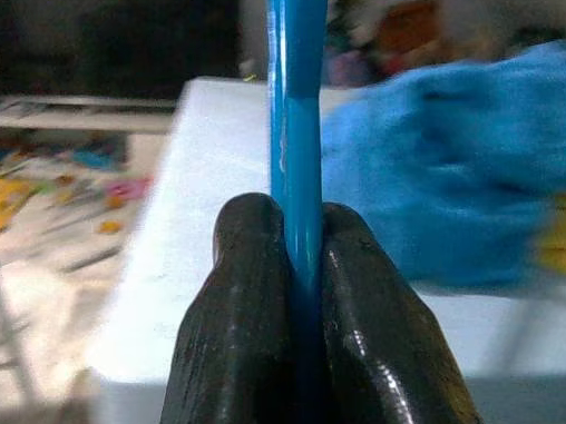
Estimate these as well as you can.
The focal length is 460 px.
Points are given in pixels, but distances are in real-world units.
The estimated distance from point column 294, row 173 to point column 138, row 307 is 20 cm.
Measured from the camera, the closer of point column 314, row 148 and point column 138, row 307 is point column 314, row 148.
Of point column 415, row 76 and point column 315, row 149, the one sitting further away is point column 415, row 76.
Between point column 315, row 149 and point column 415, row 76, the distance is 24 cm.
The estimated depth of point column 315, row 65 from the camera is 8 cm.
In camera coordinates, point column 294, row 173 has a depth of 8 cm.
